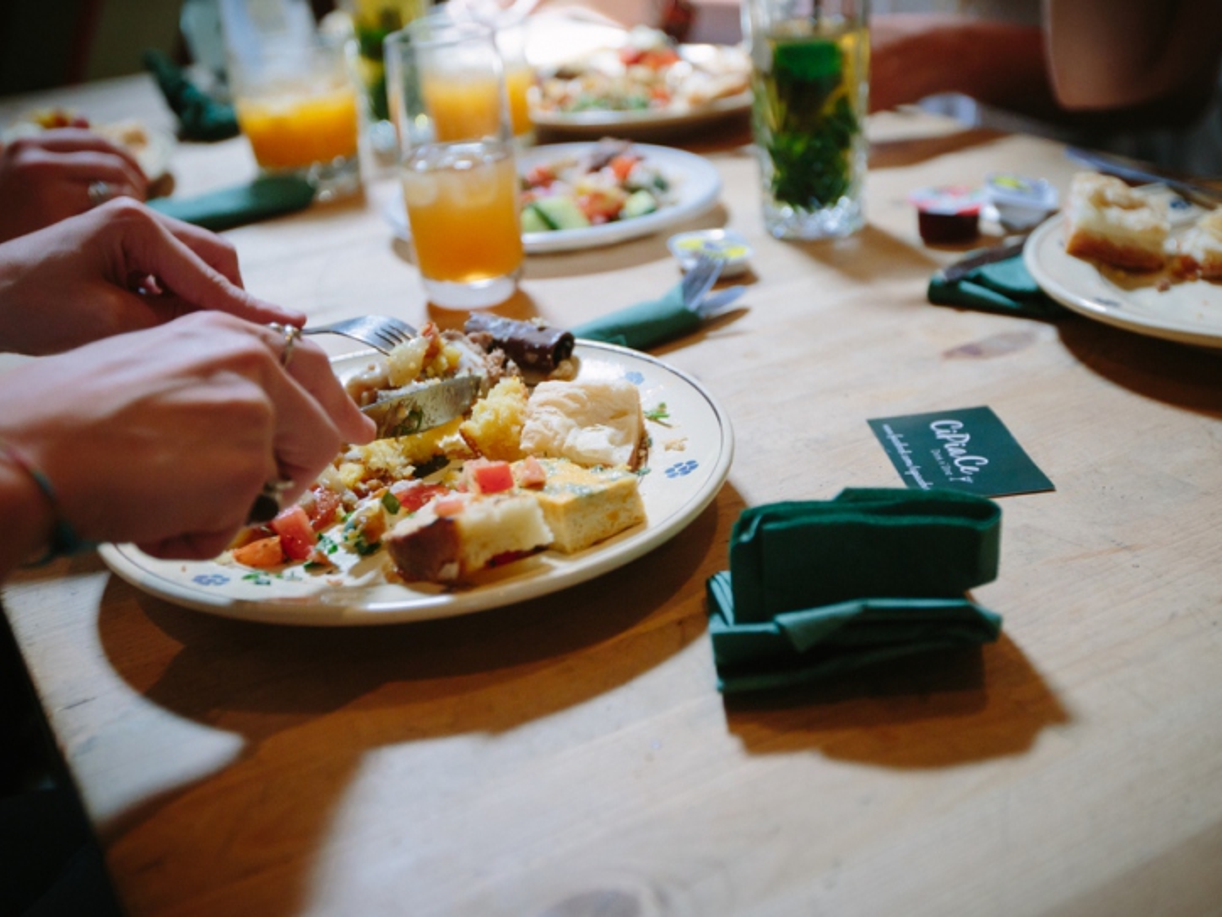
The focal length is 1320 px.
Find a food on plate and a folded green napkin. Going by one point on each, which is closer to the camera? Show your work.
Food on plate: pixel (470, 468), depth ~ 53.9 cm
Folded green napkin: pixel (851, 585), depth ~ 45.8 cm
Depths: 45.8 < 53.9
Closer: folded green napkin
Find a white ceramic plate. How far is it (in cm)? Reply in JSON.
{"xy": [540, 575], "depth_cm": 48.0}
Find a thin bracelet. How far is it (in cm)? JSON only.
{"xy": [16, 458], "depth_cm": 40.6}
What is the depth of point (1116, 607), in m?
0.48
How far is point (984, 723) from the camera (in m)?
0.44
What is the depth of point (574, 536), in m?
0.50
